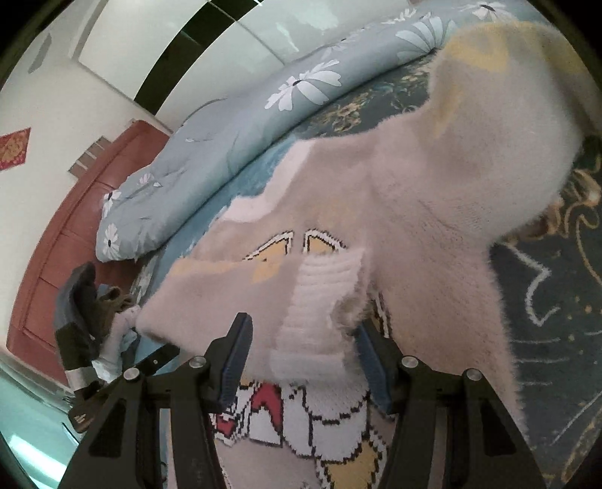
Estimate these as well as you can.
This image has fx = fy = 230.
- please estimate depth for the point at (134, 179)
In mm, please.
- Somewhere near 867 millimetres.
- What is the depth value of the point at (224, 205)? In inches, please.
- The point at (224, 205) sits about 17.7 inches away.
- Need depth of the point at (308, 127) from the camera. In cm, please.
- The camera is 36.1 centimetres from the point at (308, 127).
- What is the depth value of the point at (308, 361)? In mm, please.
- Maybe 115 millimetres.
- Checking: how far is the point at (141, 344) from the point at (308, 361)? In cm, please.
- Just about 53.2 centimetres.
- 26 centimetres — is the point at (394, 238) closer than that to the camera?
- Yes
